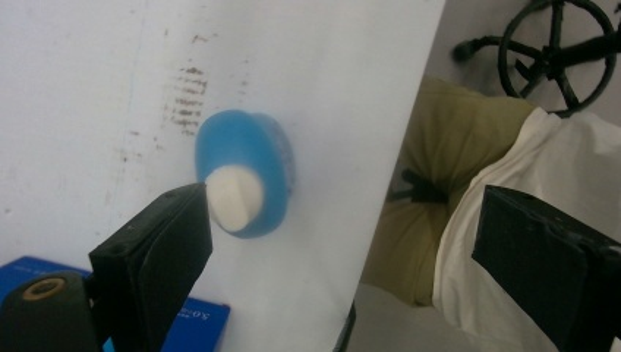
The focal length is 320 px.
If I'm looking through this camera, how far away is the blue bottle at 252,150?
0.190 m
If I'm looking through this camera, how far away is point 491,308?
0.449 m
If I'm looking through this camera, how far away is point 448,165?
0.502 m
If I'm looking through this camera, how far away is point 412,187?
0.609 m
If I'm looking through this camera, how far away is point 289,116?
0.350 m
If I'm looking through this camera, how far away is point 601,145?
0.373 m
